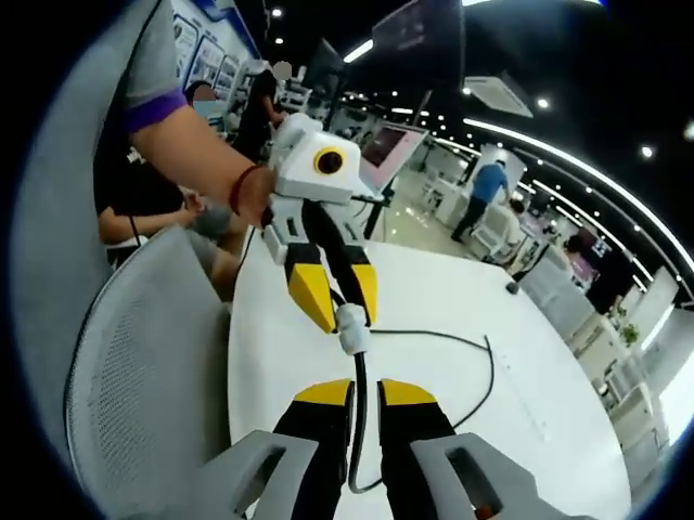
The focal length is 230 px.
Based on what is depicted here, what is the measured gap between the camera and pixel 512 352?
51.8 centimetres

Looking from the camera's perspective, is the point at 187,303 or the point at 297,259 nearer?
the point at 297,259

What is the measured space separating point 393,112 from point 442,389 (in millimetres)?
5937

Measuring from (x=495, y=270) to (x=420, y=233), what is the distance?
7.810 feet

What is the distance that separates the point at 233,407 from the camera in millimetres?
226

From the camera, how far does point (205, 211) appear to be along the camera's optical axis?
82.9 cm

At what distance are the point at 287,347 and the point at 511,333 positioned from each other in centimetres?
65.9

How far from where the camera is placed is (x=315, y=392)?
86mm

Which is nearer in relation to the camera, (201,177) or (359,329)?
(359,329)

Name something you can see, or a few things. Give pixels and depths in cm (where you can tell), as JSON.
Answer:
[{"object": "cable", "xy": [358, 417]}, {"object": "gland", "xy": [351, 323], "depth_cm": 14.4}]

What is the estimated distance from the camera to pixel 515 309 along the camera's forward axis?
29.55 inches

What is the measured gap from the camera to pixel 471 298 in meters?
0.678

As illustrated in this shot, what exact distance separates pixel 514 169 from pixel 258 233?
6168 millimetres

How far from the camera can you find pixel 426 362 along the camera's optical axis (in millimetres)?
408

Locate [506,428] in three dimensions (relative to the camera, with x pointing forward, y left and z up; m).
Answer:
(0.311, -0.302, -0.318)

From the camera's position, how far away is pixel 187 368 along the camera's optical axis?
0.682 ft

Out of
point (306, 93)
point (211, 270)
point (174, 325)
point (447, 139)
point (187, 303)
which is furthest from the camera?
point (447, 139)

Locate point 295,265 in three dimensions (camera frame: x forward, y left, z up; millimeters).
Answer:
(149, 41, 4)
